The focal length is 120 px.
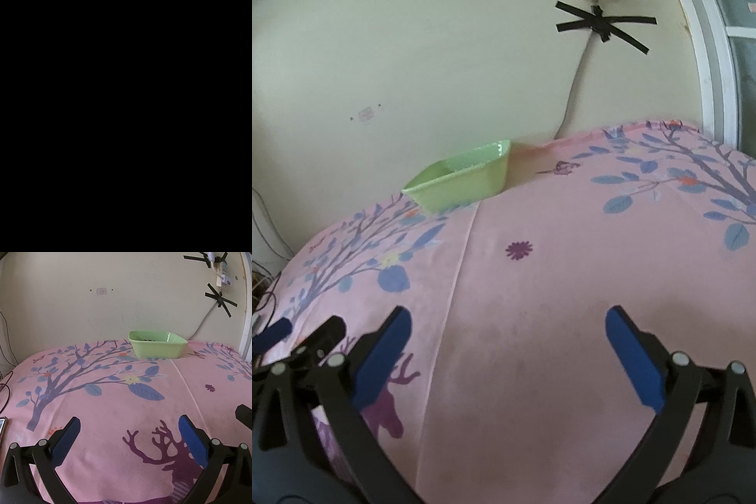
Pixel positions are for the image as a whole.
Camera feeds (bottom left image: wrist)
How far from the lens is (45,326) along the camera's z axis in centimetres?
39.7

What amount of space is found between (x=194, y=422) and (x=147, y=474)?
0.105 metres

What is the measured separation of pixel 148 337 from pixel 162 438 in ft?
1.292

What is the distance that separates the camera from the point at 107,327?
433mm

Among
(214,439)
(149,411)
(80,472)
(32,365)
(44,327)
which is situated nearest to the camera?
(214,439)

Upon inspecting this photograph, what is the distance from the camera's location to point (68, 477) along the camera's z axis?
0.304 feet

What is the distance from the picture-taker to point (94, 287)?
333mm

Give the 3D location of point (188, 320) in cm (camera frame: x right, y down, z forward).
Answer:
(25.7, -24.4, 40.8)

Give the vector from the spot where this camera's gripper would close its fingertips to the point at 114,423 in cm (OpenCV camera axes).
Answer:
(-2.0, 2.5, 3.3)

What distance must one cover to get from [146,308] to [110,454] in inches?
17.96

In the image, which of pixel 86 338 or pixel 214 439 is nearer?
pixel 214 439

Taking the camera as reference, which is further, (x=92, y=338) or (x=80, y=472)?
(x=92, y=338)

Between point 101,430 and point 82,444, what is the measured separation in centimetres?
3.5

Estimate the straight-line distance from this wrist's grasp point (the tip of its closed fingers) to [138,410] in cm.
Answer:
5.6

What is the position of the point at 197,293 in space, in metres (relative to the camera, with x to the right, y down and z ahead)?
(0.291, -0.357, 0.330)

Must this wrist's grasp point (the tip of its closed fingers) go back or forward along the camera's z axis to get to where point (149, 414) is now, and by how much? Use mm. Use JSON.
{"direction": "forward", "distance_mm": 44}

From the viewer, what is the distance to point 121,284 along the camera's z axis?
1.095 ft

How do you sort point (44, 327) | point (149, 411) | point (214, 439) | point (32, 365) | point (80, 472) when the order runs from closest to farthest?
point (214, 439)
point (80, 472)
point (149, 411)
point (32, 365)
point (44, 327)

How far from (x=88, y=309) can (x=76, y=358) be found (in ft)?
0.658

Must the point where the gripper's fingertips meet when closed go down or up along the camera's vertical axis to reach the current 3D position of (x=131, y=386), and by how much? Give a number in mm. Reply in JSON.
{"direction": "up", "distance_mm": 25}

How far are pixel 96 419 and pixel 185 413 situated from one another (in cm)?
14.1

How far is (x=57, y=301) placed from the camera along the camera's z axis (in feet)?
1.124

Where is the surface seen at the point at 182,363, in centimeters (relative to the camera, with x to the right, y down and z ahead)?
(15.8, -4.3, 30.9)

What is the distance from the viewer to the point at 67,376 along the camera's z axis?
0.271 m

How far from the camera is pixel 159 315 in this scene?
40.6 centimetres

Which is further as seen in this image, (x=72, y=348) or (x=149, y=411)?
(x=72, y=348)

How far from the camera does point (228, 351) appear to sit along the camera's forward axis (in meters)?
0.431
